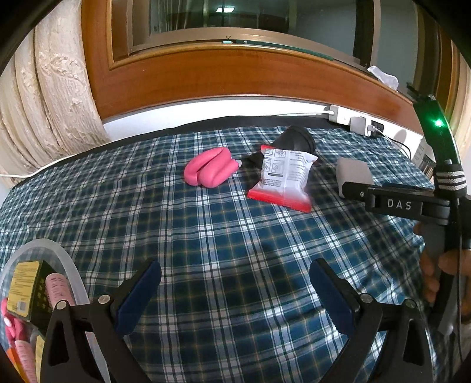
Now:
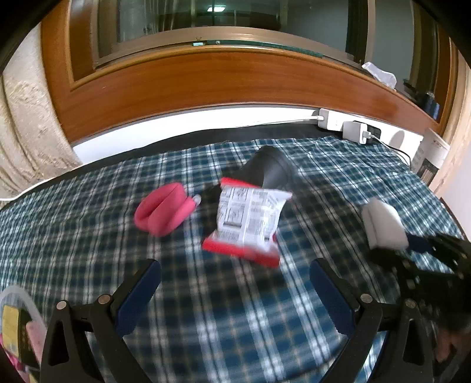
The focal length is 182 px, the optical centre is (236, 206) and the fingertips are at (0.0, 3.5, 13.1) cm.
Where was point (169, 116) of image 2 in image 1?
[201, 102]
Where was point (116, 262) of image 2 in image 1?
[164, 210]
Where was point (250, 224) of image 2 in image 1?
[290, 175]
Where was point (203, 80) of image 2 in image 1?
[233, 73]
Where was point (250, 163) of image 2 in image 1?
[282, 137]
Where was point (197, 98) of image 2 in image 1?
[226, 88]
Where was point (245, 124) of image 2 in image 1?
[267, 113]
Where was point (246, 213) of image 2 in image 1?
[286, 166]
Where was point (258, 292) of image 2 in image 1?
[296, 230]
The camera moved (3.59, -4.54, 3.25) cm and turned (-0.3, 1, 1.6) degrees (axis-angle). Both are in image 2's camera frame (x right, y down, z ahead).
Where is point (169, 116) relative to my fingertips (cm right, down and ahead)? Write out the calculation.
In image 1: (201, 102)
Lens distortion: too large to triangulate
Estimated depth ≈ 25.9 cm
Right of the camera ≈ -11.1 cm
Down from the camera ≈ -14.9 cm
Offset = (right, down, depth) - fingertips = (-11.1, -14.9, 25.9) - (0.0, 3.5, 13.1) = (-11.1, -18.4, 12.8) cm
Is that point where the fingertips would close? no
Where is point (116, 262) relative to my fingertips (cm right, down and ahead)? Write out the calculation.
In image 1: (164, 210)
Lens distortion: too large to triangulate
Estimated depth ≈ 13.3 cm
Right of the camera ≈ -10.9 cm
Down from the camera ≈ 5.0 cm
Offset = (right, down, depth) - fingertips = (-10.9, 5.0, 13.3) - (0.0, 3.5, 13.1) = (-10.9, 1.5, 0.2) cm
Is that point where the fingertips would close? no
